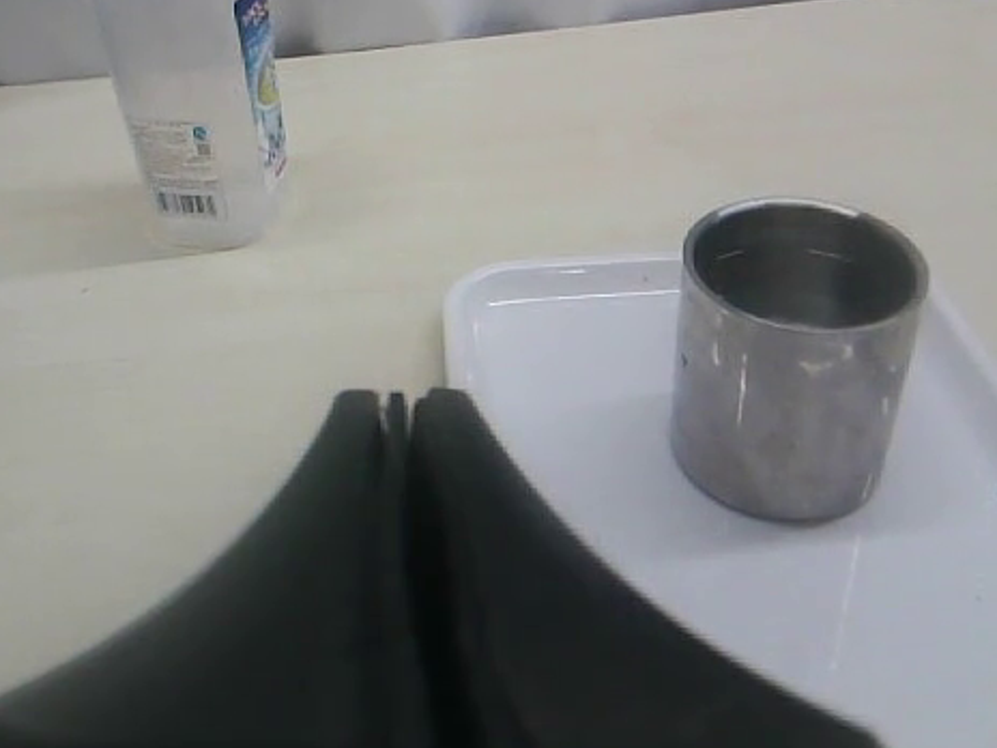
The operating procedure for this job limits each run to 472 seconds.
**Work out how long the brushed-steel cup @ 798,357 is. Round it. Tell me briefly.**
close to 10 cm

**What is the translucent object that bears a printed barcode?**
It is a plastic container, apparently a bottle, with labels on it.

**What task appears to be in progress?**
Picking up or placing a metal cup

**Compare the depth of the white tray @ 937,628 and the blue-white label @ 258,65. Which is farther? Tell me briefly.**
It's the blue-white label.

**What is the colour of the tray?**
White

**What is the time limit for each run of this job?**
472 seconds

